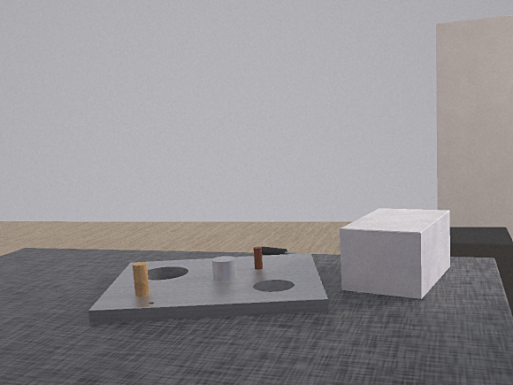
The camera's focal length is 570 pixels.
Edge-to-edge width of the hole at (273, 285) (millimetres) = 39 millimeters
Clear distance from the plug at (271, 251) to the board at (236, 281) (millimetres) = 21 millimeters
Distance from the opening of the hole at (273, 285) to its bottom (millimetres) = 9 millimeters
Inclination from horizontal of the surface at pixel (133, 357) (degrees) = 0°
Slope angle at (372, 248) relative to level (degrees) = 90°
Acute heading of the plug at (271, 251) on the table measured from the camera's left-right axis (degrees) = 36°
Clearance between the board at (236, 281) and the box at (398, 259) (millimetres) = 19 millimeters
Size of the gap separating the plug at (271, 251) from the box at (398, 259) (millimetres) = 96 millimeters
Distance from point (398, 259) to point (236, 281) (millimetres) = 156 millimeters
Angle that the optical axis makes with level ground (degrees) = 7°
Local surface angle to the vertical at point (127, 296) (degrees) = 90°
